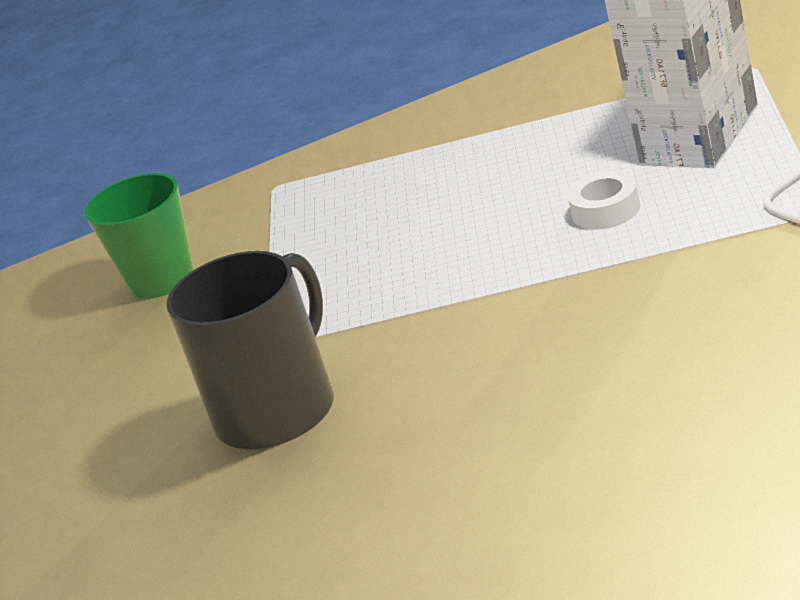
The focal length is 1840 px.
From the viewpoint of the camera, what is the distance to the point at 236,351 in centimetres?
120.2

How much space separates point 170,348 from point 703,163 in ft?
1.401

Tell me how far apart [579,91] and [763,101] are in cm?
17.0

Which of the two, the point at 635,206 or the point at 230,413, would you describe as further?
the point at 635,206

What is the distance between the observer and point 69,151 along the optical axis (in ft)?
11.131

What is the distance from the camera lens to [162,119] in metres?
3.406

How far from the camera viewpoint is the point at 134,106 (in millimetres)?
3489

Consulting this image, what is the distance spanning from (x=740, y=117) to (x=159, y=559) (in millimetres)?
582

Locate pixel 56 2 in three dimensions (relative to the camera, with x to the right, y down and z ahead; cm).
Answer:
(-76.0, -65.9, 408.0)

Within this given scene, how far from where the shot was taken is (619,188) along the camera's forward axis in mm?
1387

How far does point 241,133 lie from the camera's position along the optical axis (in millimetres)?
3269

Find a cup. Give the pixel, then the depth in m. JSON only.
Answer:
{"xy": [146, 238], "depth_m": 1.418}

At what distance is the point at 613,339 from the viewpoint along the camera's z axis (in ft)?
4.089

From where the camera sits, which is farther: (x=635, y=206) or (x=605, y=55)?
(x=605, y=55)

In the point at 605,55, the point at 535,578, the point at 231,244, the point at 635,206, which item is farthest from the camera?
the point at 605,55

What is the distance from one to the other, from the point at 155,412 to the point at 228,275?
122mm

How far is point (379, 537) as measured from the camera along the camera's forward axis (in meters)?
1.133

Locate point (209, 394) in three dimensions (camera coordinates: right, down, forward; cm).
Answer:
(-12.8, 6.3, 123.4)
